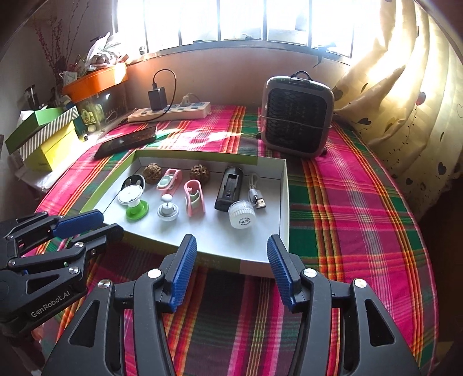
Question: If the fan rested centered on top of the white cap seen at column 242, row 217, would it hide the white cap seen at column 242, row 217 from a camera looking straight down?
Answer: yes

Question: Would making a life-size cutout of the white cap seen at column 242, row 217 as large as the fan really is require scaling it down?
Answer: no

